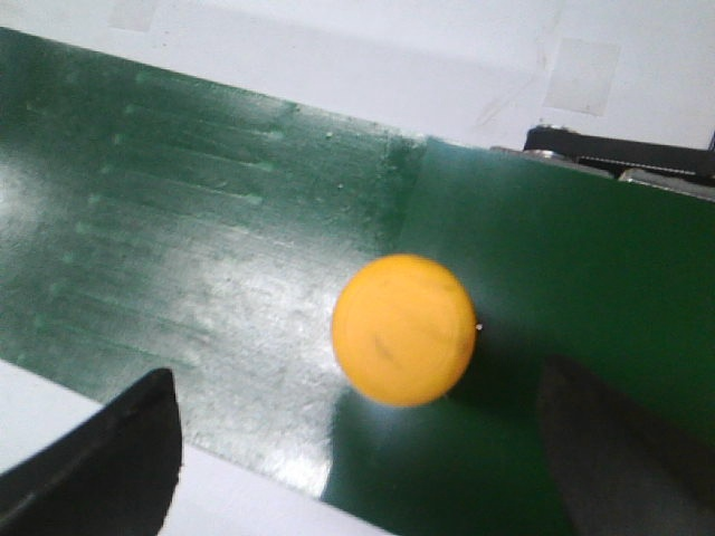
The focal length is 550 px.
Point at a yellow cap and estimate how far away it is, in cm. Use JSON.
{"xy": [403, 329], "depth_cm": 15.0}
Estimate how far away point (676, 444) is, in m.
0.079
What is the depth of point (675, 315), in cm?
19.9
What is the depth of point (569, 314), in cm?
20.6
